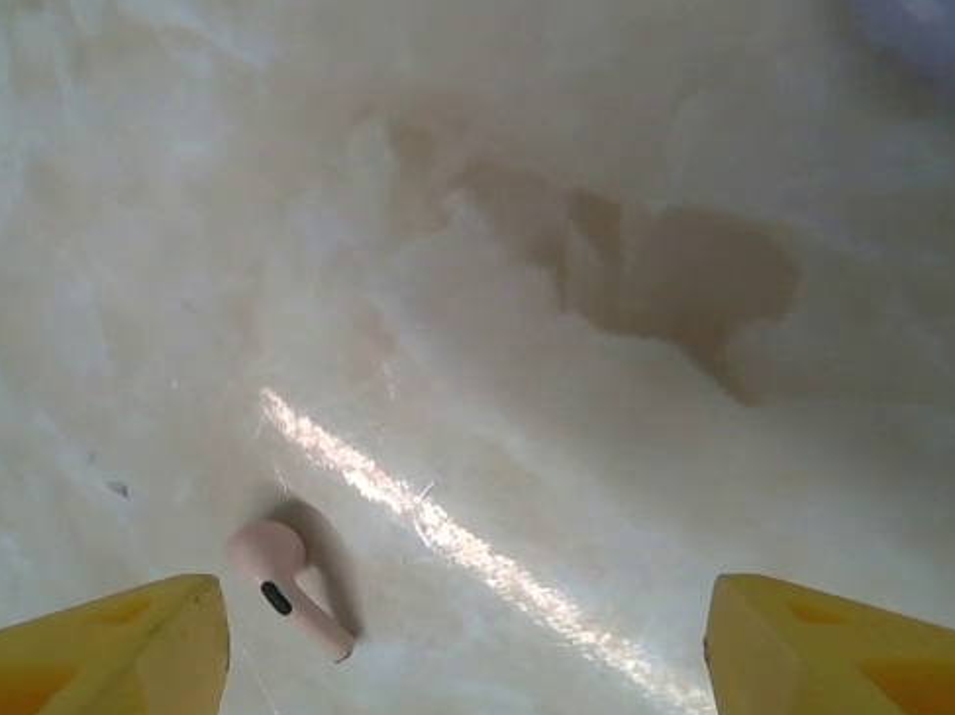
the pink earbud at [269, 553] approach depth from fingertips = 2 inches
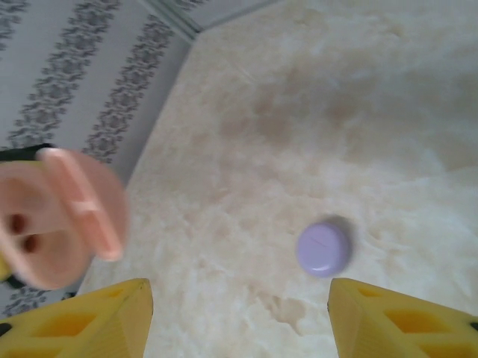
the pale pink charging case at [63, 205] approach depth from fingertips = 1 inch
